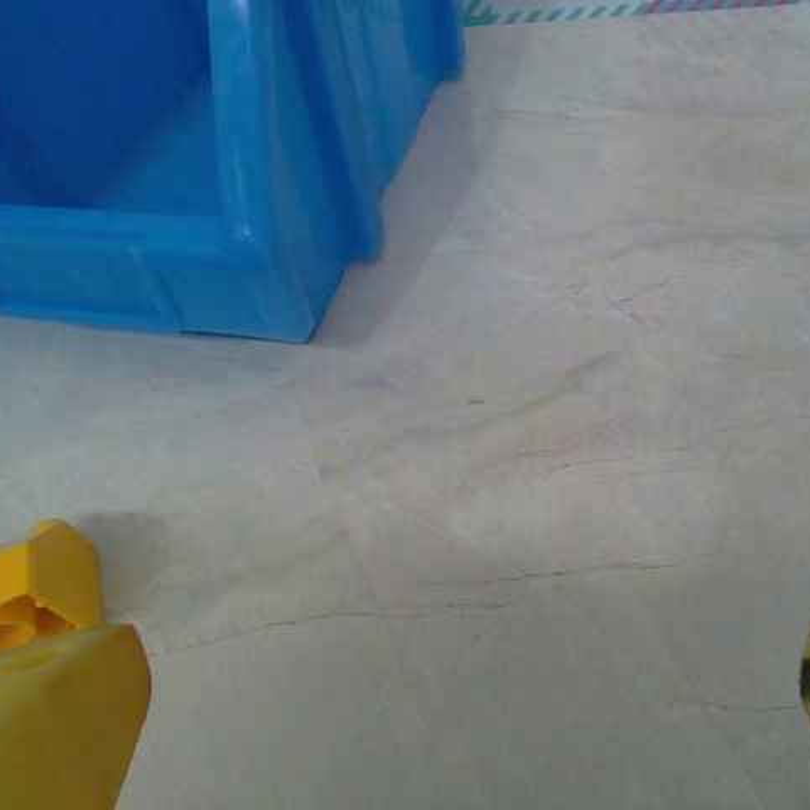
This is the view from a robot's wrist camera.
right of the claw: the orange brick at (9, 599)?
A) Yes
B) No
B

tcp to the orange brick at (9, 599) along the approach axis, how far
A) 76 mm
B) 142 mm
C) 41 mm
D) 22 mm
C

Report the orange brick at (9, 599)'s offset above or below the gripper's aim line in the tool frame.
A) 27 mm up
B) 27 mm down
B

